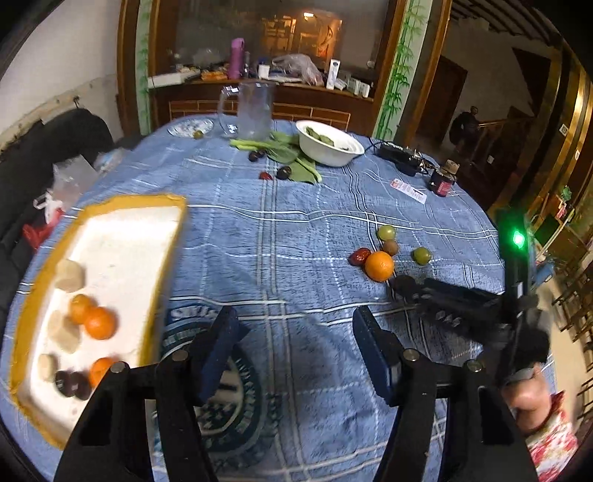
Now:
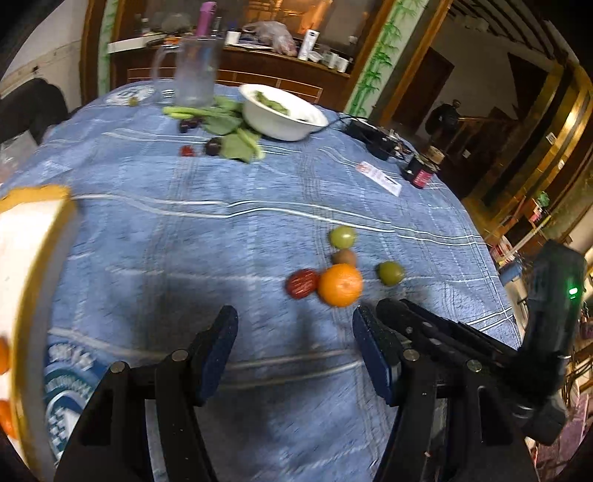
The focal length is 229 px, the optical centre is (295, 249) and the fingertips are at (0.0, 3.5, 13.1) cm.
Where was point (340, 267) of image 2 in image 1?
[378, 255]
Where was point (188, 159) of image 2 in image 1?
[268, 182]
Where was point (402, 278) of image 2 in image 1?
[430, 259]
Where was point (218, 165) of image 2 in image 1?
[293, 186]
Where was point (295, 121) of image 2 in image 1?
[341, 151]
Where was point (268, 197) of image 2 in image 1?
[332, 208]
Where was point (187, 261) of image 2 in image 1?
[286, 248]
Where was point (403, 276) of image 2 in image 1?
[431, 257]
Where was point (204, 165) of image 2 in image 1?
[282, 186]
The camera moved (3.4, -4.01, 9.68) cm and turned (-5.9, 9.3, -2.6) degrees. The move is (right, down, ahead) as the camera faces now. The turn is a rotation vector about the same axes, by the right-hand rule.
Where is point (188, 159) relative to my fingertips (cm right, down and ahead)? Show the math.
Same point in image 1: (268, 182)
Lens distortion: too large to triangulate
Depth by eye ≈ 22.5 cm
Right of the camera ≈ -12.2 cm
Down from the camera ≈ -10.2 cm
Offset = (right, down, depth) - fingertips = (-12.2, -10.2, 22.5) - (0.0, 3.5, 13.1) = (-12.2, -13.7, 9.4) cm
Would closing now pinch that exact spot? no
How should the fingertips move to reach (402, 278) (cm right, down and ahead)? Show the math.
Same point in image 1: (430, 259)
Lens distortion: large, but it mostly cancels out here
Without the rotation = (430, 259) rotated by (5.9, -9.3, 2.6) degrees = (384, 240)
Disparity in y = 240 - 278 = -38 px
Pixels from centre = 240 - 249 = -9 px
Depth = (focal length · move down - pixels from centre · move ahead) / disparity = (229 · (-4.01) - (-9) · 9.68) / (-38) = (-918.29 - (-87.12)) / (-38) = -831.17 / (-38) = 21.9 cm
Right of the camera ≈ 11.2 cm
Down from the camera ≈ 3.0 cm
Offset = (right, down, depth) - fingertips = (11.2, 3.0, 21.9) - (0.0, 3.5, 13.1) = (11.2, -0.5, 8.8) cm
Would closing now pinch that exact spot? no
